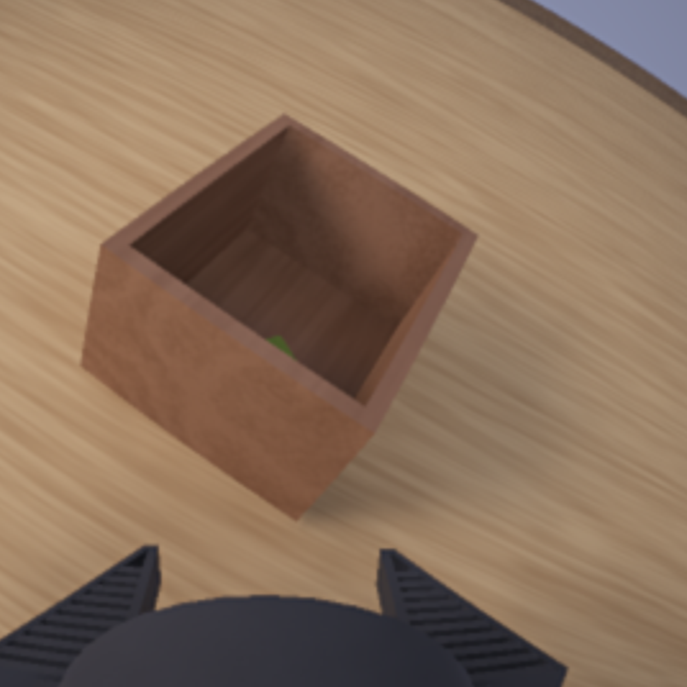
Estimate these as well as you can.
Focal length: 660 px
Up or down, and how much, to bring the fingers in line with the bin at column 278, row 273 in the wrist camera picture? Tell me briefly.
About 4.9 cm up.

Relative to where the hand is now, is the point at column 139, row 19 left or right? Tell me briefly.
I'm going with left.

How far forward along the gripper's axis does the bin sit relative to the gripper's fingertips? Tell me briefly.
Around 15.5 cm to go.

